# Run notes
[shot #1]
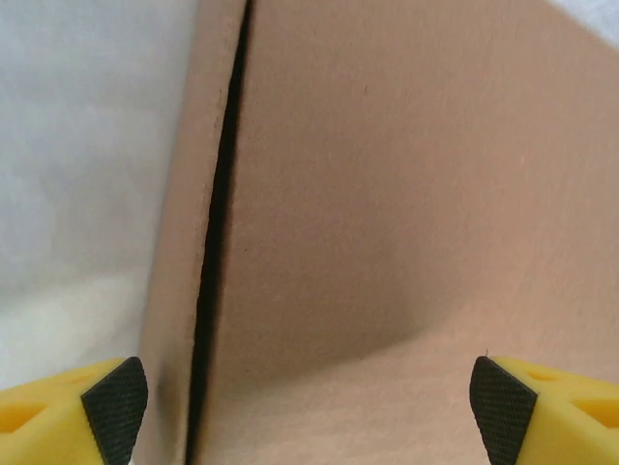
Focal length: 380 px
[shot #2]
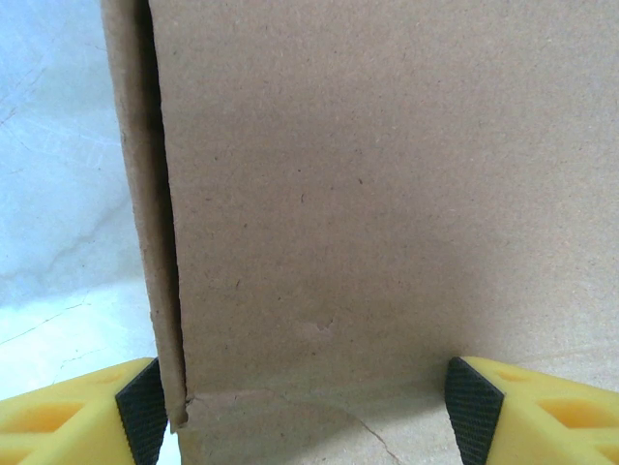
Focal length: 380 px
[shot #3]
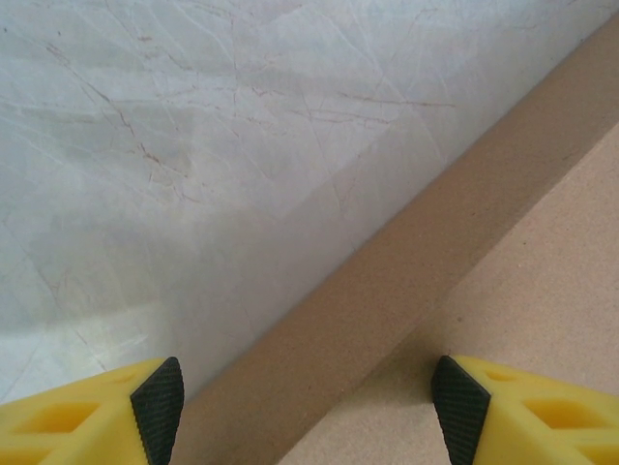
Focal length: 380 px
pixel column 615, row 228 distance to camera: 101mm
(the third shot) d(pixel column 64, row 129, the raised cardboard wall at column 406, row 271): 94mm
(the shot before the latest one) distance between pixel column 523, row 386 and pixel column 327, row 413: 45mm
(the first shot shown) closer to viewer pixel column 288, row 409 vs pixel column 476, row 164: pixel column 288, row 409
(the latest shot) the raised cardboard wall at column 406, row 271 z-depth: 101mm
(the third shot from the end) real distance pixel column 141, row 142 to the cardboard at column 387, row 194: 82mm
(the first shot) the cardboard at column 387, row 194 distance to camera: 130mm
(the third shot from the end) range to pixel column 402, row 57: 130mm
